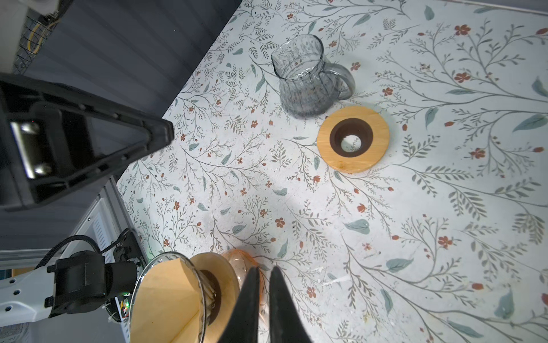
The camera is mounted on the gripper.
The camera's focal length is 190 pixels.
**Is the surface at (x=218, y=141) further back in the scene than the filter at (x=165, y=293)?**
yes

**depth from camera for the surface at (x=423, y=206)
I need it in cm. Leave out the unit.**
25.4

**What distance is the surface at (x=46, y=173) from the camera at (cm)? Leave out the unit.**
10.7

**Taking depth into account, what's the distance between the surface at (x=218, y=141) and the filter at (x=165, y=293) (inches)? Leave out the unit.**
11.4

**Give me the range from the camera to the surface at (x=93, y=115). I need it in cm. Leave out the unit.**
11.4

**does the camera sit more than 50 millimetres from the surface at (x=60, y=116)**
yes

